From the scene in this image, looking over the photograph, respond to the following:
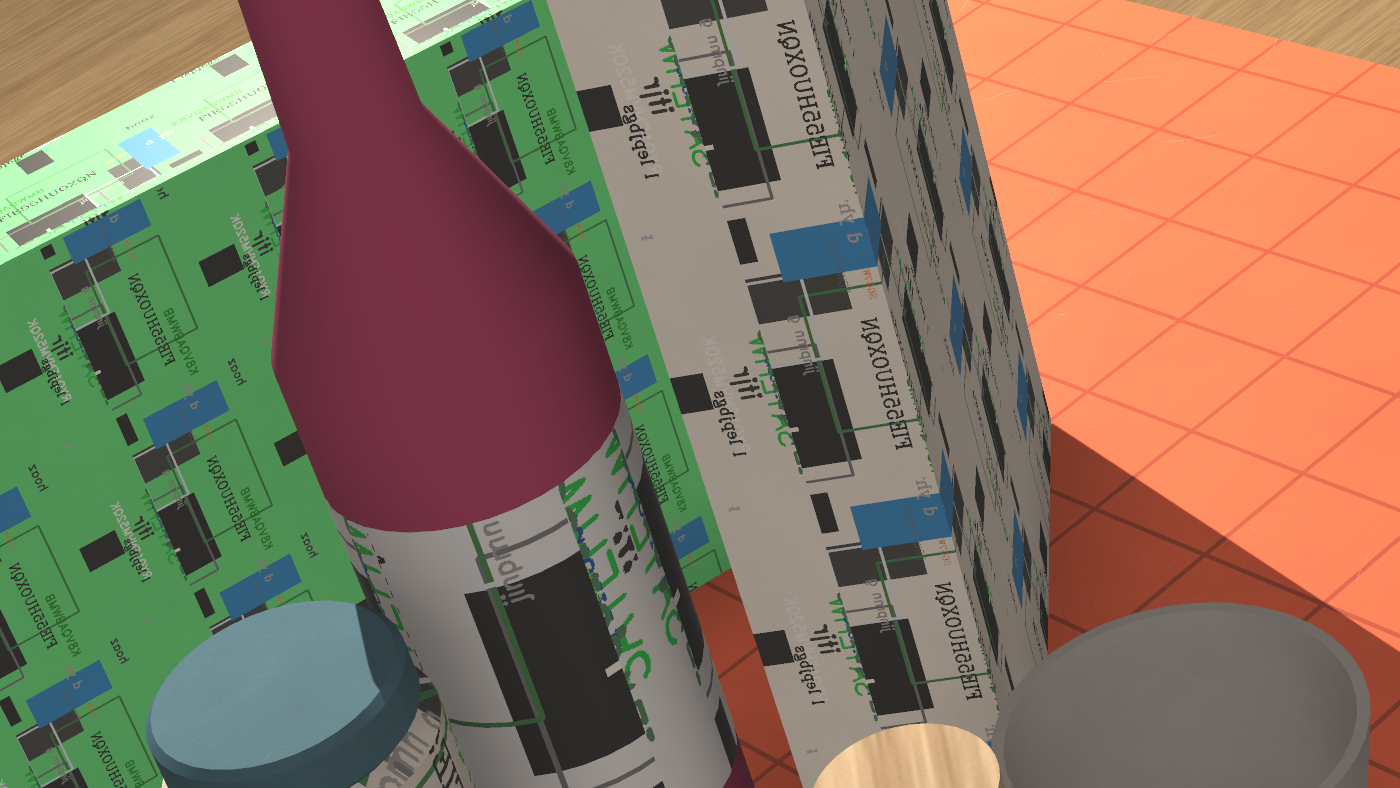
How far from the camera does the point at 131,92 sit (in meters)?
3.555

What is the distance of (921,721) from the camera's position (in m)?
0.763

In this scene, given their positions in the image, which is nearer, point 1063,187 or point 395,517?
point 395,517

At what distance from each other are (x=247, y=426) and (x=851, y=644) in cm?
18.4

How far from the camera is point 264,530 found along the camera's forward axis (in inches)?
33.25

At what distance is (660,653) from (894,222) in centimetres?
12.3

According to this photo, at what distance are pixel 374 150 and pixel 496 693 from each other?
5.51 inches

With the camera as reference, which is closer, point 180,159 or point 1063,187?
point 180,159

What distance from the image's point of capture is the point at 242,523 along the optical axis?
840 mm

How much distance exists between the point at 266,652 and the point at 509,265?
4.22 inches

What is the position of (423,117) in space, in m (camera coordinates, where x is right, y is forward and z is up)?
(-0.062, 0.699, 0.062)

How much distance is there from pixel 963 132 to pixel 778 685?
184mm

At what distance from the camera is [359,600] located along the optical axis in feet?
2.850

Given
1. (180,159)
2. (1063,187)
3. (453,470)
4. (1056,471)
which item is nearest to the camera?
(453,470)

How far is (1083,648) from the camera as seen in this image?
742mm

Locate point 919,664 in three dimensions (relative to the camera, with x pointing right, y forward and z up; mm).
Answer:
(53, 753, -66)

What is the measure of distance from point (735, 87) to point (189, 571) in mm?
252

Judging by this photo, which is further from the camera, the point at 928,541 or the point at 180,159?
the point at 180,159

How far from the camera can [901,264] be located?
0.722m

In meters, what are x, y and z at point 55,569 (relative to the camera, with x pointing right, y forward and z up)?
(-0.170, 0.816, -0.046)

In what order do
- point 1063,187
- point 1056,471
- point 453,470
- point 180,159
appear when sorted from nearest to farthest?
point 453,470, point 180,159, point 1056,471, point 1063,187

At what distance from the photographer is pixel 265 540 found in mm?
846

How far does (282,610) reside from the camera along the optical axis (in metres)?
0.732
